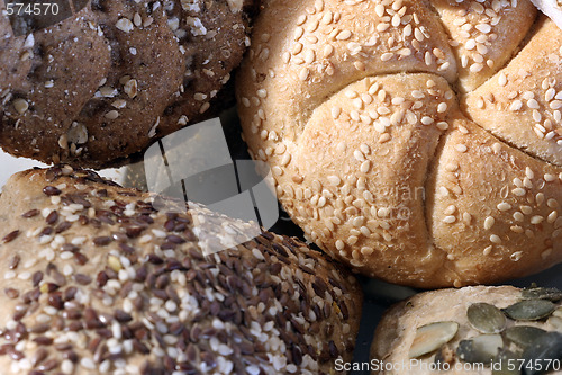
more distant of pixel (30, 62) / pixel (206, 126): pixel (206, 126)
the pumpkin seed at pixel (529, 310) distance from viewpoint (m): 0.246
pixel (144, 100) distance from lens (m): 0.267
